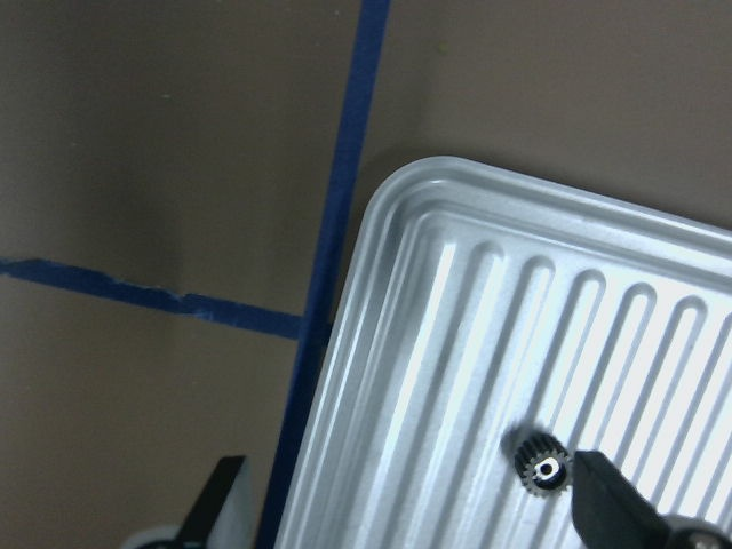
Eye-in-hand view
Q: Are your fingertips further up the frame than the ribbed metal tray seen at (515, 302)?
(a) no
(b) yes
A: (a)
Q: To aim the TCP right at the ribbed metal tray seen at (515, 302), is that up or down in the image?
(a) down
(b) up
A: (b)
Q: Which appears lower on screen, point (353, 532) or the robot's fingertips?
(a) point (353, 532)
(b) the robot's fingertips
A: (a)
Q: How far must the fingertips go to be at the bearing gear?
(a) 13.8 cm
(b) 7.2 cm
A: (b)
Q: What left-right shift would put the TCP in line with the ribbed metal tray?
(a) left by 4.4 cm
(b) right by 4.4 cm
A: (b)
